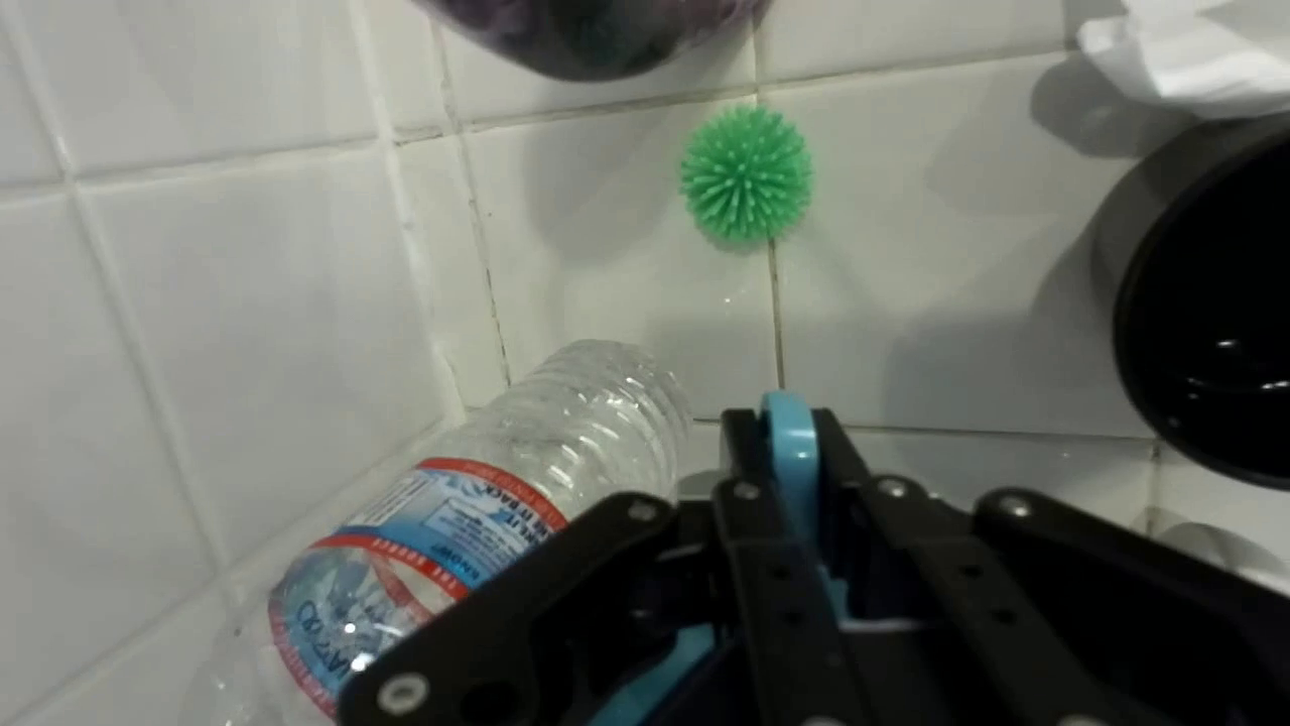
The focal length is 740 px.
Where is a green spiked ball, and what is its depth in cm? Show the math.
Pixel: (745, 173)
Edge pixels: (689, 213), (804, 139)
Size in the image = √((804 − 689)² + (213 − 139)²) = 137 px
Actual size ≈ 3.9 cm
Distance from the camera = focal length × actual size ÷ size in the image = 740 × 3.9 ÷ 137 = 21.1 cm
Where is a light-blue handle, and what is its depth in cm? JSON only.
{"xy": [795, 468], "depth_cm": 15.0}
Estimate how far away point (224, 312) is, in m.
0.222
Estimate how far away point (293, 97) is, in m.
0.246
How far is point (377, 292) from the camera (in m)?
0.276
